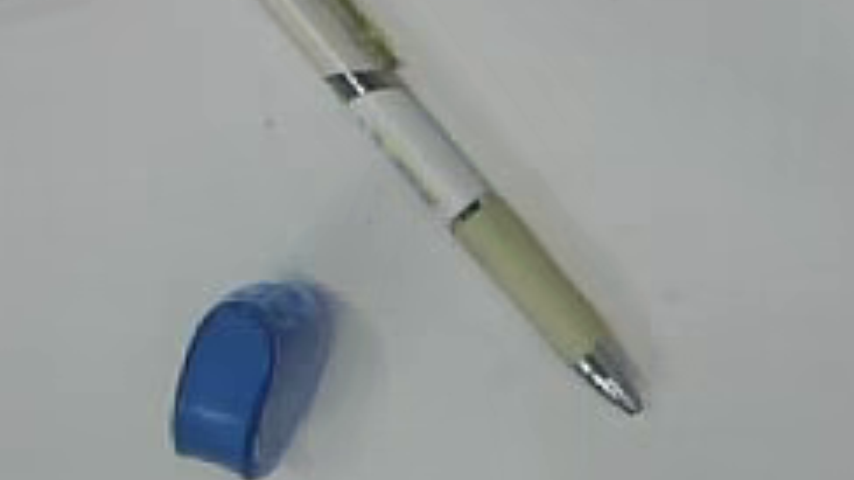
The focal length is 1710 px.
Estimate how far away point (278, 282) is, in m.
0.37
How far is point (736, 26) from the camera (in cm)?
35.7
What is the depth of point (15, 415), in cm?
38.3
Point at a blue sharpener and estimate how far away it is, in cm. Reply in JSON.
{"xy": [257, 355], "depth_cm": 33.8}
